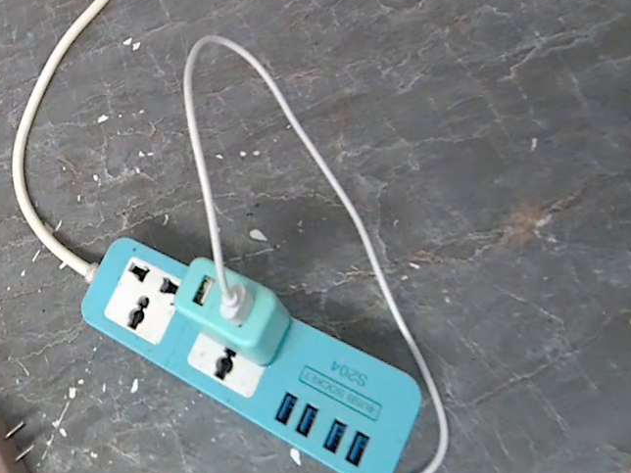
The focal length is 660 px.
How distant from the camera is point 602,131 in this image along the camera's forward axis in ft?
1.258

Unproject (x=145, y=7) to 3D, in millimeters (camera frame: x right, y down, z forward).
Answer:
(-109, -142, 425)

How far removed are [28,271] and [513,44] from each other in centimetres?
28.9

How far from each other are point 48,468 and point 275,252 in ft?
0.543

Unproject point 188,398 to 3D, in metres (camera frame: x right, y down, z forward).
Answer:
(-0.066, 0.080, 0.354)

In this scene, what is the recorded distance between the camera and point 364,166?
0.384 metres

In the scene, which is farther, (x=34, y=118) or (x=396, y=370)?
(x=34, y=118)

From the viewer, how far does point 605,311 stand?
359mm

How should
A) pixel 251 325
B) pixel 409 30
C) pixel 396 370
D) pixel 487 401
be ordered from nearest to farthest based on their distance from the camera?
pixel 251 325, pixel 396 370, pixel 487 401, pixel 409 30

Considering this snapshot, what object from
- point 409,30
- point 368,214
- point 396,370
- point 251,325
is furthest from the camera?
point 409,30

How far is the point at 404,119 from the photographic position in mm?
390

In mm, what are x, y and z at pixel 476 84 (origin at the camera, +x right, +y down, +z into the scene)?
(75, -74, 394)

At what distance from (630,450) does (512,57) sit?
17.6cm

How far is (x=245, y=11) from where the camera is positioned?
16.46 inches

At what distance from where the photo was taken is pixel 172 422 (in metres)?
0.350

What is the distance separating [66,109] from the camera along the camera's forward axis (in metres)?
0.407

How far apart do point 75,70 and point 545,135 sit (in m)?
0.264

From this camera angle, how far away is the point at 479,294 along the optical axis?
0.363 meters

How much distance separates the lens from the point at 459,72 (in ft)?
1.302

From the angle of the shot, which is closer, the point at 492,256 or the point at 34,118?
the point at 492,256

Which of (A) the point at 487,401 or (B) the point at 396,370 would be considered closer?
(B) the point at 396,370

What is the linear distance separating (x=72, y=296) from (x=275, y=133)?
0.147 metres

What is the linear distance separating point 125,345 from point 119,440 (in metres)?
0.047
